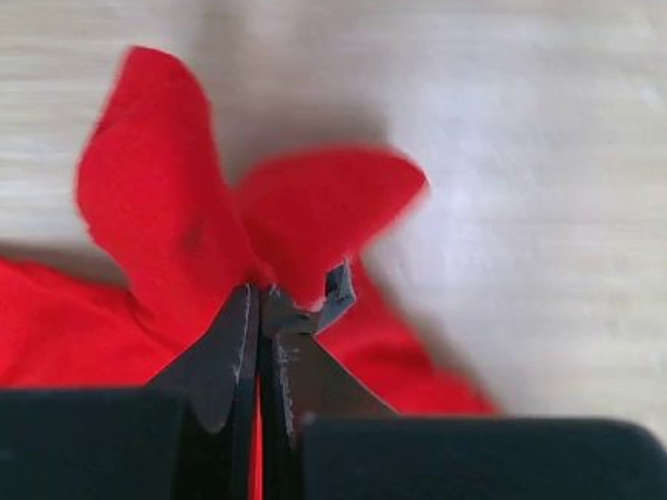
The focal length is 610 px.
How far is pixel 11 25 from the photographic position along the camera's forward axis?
0.741 ft

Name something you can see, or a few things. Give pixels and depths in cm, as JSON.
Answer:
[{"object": "pale wood-grain table", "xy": [517, 42], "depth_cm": 23.9}]

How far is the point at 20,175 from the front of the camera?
0.249 m

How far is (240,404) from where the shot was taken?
7.8 cm

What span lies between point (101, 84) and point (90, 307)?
0.099 m

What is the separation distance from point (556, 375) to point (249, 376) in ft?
0.788

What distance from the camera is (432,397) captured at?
0.284 meters

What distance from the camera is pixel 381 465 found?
0.033 m

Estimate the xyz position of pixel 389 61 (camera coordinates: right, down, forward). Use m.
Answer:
(0.022, -0.074, 0.239)

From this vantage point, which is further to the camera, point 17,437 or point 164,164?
point 164,164

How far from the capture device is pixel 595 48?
241mm

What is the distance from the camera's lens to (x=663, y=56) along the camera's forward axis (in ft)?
0.799

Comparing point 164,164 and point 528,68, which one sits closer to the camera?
point 164,164

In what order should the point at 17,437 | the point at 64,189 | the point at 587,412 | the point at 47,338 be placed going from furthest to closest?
1. the point at 587,412
2. the point at 47,338
3. the point at 64,189
4. the point at 17,437

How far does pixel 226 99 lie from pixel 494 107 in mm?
108

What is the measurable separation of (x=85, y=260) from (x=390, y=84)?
153mm

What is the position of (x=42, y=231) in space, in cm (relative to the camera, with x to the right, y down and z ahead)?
(-13.0, -0.8, 25.9)

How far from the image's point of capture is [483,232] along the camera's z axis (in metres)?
0.268
